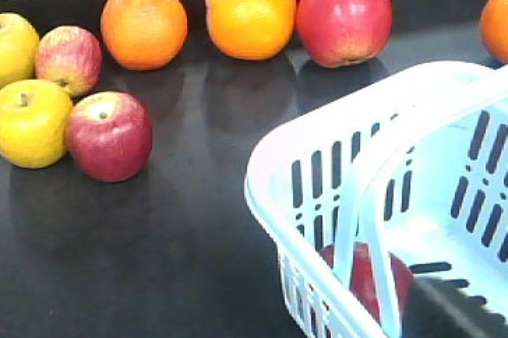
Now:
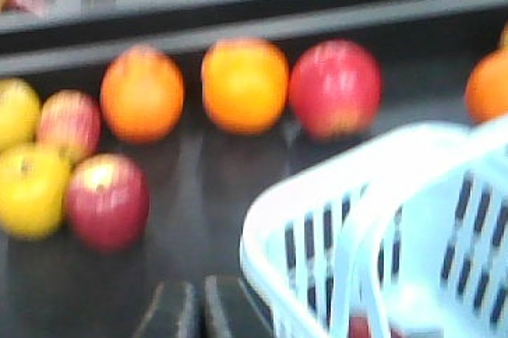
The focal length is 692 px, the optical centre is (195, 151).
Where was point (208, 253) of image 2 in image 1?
[213, 187]
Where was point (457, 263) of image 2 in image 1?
[469, 196]
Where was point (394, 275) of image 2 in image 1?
[403, 205]
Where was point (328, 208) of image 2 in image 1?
[337, 147]
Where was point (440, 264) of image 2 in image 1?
[451, 197]
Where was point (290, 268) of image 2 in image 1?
[297, 207]
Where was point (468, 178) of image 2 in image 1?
[484, 116]
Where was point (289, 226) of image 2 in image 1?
[296, 165]
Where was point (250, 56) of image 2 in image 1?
out of view
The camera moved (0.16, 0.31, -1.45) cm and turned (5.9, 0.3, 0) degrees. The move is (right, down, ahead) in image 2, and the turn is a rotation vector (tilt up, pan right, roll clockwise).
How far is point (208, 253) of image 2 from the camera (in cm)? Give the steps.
Same point in image 1: (213, 187)
Lens distortion: small
With the camera's turn undone = (213, 187) rotated by (-5.9, -0.3, 0) degrees = (210, 259)
Parallax in y = 259 - 253 = 6 px, too small to triangulate
Depth ≈ 62.0 cm
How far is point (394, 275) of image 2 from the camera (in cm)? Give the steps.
Same point in image 1: (403, 205)
Lens distortion: small
With the camera's turn undone = (403, 205) rotated by (-5.9, -0.3, 0) degrees = (402, 277)
Parallax in x = 402 - 394 = 8 px, too small to triangulate
Depth ≈ 55.4 cm
